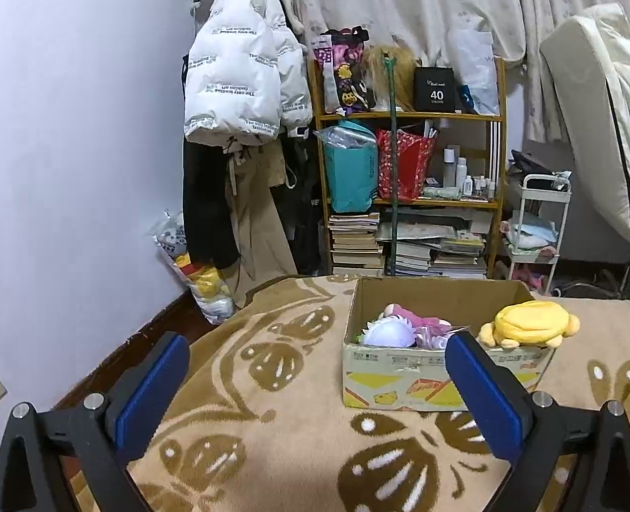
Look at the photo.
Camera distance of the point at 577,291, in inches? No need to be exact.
about 40 inches

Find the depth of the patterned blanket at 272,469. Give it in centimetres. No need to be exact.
about 28 centimetres

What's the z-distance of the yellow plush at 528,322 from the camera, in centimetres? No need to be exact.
about 24 centimetres

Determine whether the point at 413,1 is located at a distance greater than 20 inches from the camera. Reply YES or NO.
YES

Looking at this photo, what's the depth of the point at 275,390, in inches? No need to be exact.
about 15 inches

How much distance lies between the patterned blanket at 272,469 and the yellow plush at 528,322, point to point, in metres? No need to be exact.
about 0.31 metres

